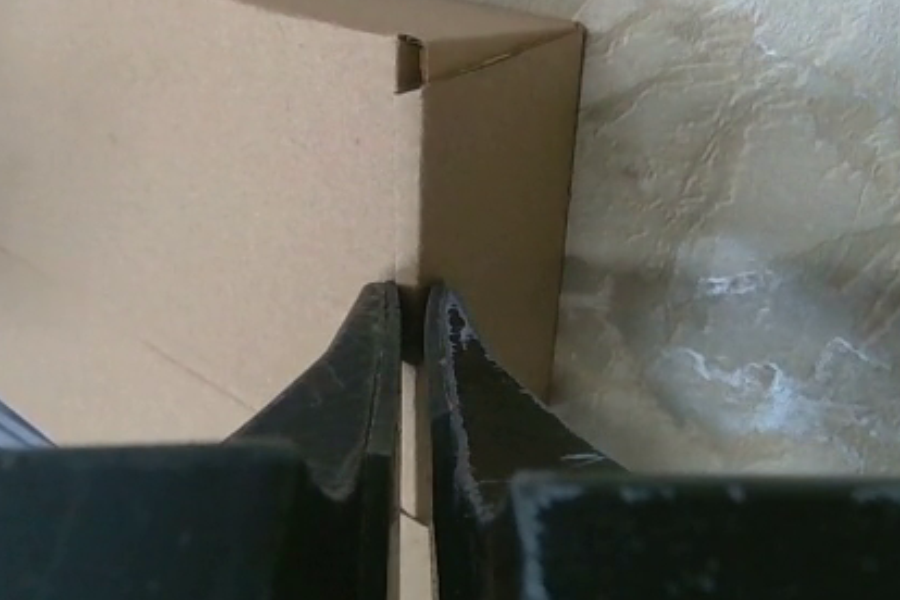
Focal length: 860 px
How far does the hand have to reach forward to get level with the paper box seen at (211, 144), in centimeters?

3.3 cm more.

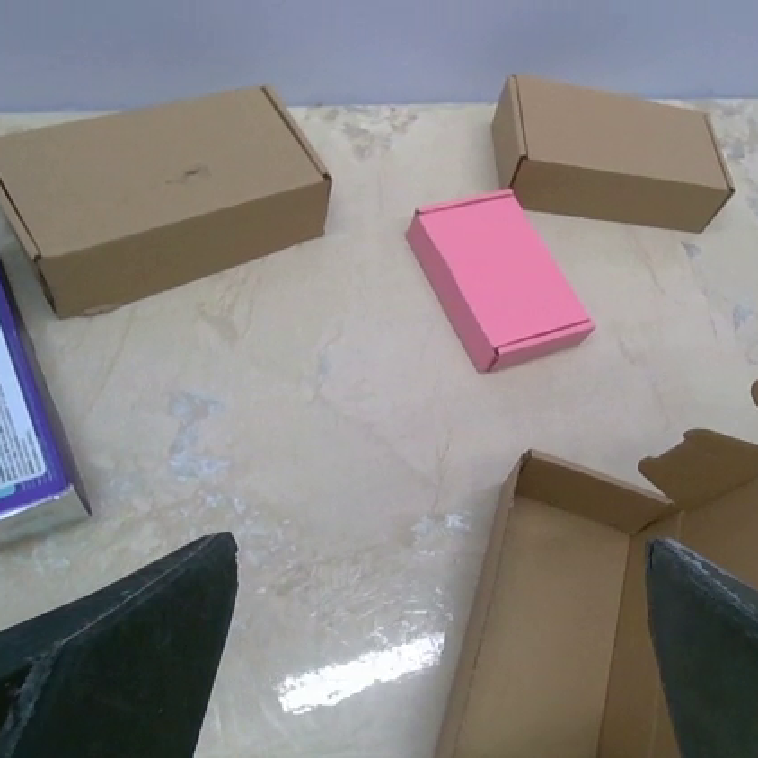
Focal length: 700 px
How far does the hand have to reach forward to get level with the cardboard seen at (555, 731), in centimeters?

5.4 cm more.

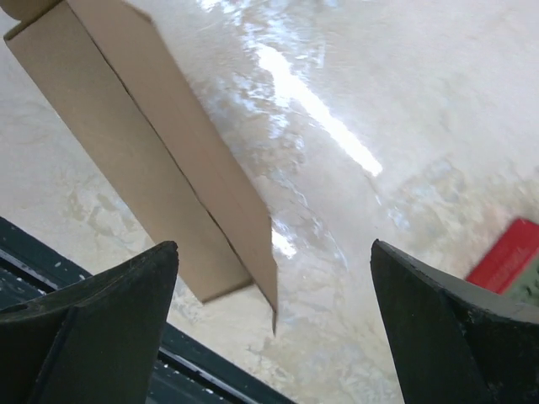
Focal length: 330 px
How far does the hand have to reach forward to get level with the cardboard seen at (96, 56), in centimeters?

7.1 cm more.

